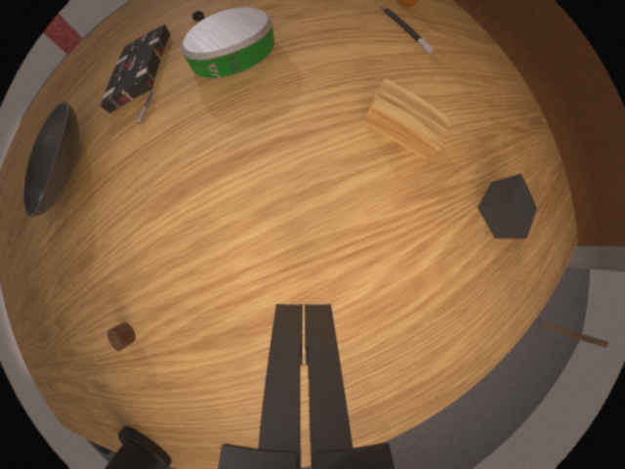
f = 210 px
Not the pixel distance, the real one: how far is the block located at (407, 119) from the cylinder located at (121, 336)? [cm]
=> 28.6
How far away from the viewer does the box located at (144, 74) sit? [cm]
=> 11.3
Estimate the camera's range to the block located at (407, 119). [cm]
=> 12.2
